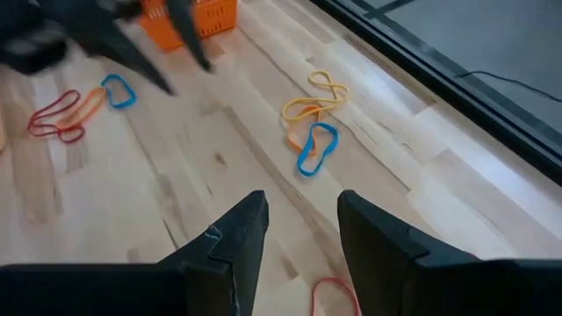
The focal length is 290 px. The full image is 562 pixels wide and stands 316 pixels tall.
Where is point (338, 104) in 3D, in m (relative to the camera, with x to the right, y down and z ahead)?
(0.075, -0.066, 0.364)

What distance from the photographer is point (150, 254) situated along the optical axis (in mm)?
276

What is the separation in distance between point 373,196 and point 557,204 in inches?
7.01

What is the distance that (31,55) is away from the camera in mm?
203

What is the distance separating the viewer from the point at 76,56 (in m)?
0.446

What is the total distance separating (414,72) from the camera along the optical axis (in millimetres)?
378

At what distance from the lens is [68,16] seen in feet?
0.578

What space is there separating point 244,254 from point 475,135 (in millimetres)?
355

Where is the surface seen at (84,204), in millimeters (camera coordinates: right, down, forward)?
(-212, 52, 308)

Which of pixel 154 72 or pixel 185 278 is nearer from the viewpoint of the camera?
pixel 185 278

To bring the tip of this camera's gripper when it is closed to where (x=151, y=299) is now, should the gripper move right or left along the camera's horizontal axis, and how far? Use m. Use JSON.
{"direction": "left", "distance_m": 0.026}

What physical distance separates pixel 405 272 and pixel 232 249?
3.8 cm

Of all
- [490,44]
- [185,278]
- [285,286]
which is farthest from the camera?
[490,44]

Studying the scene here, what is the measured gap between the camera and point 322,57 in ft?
1.352

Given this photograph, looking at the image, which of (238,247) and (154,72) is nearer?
(238,247)

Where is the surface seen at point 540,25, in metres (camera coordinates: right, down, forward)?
(1.547, -0.776, 1.683)

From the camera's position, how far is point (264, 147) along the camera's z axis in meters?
0.335

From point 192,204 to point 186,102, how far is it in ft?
0.492

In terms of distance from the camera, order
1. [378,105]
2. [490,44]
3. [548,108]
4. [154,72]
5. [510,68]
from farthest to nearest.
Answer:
[490,44], [510,68], [548,108], [378,105], [154,72]

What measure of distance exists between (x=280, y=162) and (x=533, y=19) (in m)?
2.235

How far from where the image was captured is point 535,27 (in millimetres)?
1676

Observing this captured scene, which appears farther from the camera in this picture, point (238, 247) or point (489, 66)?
point (489, 66)

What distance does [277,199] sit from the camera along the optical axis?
300 millimetres

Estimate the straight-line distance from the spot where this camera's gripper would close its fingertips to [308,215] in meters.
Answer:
0.185

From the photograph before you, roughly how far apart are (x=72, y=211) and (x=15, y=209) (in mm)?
65

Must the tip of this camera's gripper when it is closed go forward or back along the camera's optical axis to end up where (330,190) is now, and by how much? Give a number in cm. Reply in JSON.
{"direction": "forward", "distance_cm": 19.3}

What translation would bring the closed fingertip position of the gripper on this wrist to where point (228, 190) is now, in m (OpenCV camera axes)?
(-0.065, 0.018, 0.199)
